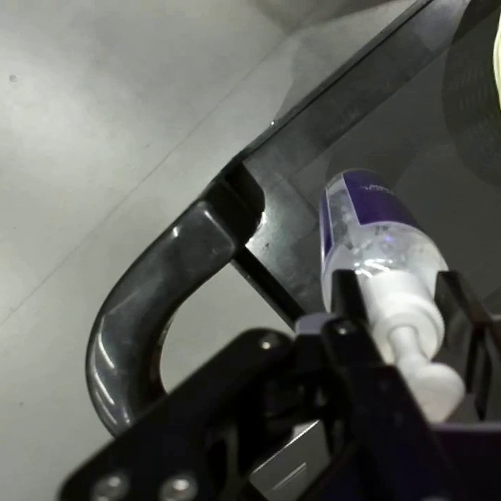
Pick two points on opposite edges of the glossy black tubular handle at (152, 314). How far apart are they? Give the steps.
Real size ~ 17.3 cm
Endpoints: (98, 415), (234, 164)
Size in the image = sqrt((234 - 98)**2 + (415 - 164)**2) = 285 px
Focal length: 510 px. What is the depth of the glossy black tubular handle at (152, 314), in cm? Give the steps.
Distance from the camera = focal length * real size / size in the image = 510 * 17.3 / 285 = 31.0 cm
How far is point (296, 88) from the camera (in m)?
1.089
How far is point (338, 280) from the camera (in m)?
0.158
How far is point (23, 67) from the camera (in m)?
1.073
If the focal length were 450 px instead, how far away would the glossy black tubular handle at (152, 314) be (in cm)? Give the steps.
Distance from the camera = focal length * real size / size in the image = 450 * 17.3 / 285 = 27.3 cm
